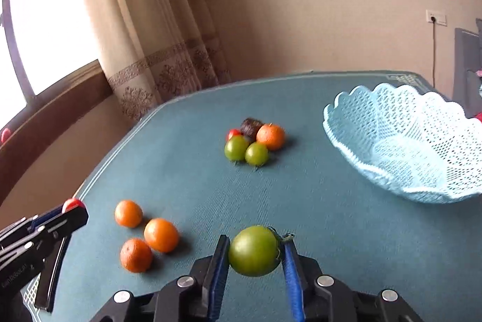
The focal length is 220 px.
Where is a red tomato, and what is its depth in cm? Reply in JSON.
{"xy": [72, 203], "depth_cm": 14.2}
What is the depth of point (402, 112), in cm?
24.6
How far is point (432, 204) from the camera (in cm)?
16.9
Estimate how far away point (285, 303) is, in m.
0.158
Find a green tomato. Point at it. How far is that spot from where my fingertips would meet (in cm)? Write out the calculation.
Where the fingertips would meet: at (257, 245), depth ≈ 12.9 cm
Green tomato: at (254, 255), depth ≈ 10.4 cm
Ahead = object depth - fingertip depth = 10.4 - 12.9 = -2.5 cm
Right of the fingertips ≈ -0.2 cm
Down from the fingertips ≈ -0.2 cm
Distance = √(ahead² + right² + down²) = √((-2.5)² + (-0.2)² + (-0.2)²) = 2.5 cm
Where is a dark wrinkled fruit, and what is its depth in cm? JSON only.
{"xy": [250, 126], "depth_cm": 31.6}
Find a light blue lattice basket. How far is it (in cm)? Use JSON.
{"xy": [415, 145], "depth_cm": 22.6}
